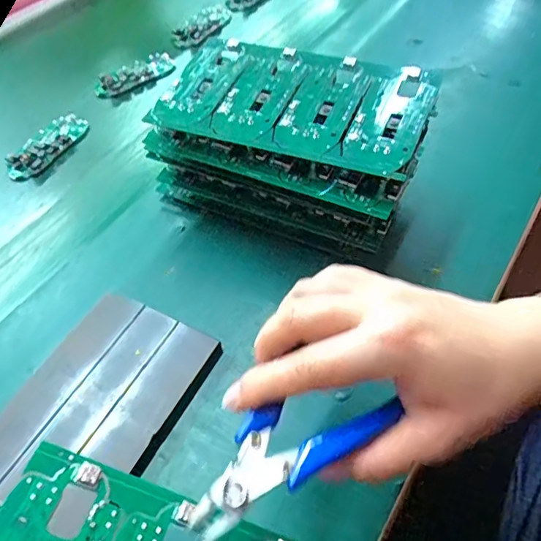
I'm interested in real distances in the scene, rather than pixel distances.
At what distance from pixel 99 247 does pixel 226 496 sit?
0.875ft

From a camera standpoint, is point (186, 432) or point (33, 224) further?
point (33, 224)

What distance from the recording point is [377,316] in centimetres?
22.6

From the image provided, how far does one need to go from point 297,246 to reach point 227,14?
1.326ft

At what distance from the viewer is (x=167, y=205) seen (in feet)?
1.43

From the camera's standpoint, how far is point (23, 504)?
0.21 m

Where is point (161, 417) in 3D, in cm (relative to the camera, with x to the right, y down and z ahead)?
(-6.7, 9.1, 31.6)

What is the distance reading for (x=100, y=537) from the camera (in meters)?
0.21

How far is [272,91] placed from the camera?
1.201 ft

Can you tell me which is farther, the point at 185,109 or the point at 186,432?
the point at 185,109

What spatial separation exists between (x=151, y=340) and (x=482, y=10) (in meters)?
0.64

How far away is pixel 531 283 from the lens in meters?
1.11

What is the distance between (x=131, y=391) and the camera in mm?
328

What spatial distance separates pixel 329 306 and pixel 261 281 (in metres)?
0.16

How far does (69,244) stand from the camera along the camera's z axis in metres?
0.43

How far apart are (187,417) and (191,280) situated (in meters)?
0.11

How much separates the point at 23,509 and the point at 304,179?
24.3 cm

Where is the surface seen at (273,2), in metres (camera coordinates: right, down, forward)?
(0.003, -0.352, 0.669)

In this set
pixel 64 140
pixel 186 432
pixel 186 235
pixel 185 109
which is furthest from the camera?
pixel 64 140

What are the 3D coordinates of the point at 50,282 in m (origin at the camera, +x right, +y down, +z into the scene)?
(-0.171, 0.009, 0.397)

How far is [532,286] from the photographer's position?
1.12 meters

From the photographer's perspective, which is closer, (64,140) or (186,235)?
(186,235)

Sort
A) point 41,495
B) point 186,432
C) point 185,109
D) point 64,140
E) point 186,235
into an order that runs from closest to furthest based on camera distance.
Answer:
point 41,495
point 186,432
point 185,109
point 186,235
point 64,140
